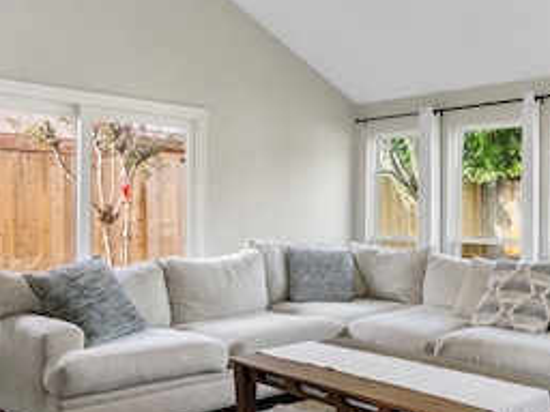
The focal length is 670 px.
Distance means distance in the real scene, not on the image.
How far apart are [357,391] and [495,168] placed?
11.4 feet

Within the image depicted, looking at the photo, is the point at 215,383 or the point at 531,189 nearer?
the point at 215,383

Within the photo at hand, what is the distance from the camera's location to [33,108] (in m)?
5.10

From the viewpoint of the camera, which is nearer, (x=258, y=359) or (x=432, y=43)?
(x=258, y=359)

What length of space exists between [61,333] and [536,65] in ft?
12.4

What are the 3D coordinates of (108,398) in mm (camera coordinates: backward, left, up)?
(-3618, 797, -969)

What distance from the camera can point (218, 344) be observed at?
13.2ft

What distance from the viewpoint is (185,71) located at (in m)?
5.67

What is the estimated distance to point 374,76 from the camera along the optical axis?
6.14 meters

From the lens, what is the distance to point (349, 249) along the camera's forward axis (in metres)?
5.67

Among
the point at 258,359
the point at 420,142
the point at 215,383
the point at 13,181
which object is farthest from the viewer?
the point at 420,142

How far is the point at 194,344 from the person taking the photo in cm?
392

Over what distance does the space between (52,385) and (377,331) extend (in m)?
1.88

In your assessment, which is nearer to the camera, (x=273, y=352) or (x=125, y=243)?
(x=273, y=352)

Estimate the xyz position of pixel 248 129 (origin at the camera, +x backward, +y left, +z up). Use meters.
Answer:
(-6.01, 0.19, 0.65)

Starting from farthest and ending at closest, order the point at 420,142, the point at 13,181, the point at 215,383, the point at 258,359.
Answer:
the point at 420,142 → the point at 13,181 → the point at 215,383 → the point at 258,359

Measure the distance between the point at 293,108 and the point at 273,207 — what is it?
36.3 inches

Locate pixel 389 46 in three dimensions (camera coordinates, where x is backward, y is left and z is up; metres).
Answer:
(-5.60, -0.97, 1.33)

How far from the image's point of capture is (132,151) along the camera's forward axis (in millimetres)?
5501

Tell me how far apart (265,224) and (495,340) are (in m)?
2.83

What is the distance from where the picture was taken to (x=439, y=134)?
5.92m

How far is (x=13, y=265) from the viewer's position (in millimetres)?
5078

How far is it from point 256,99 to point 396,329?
2.65 m
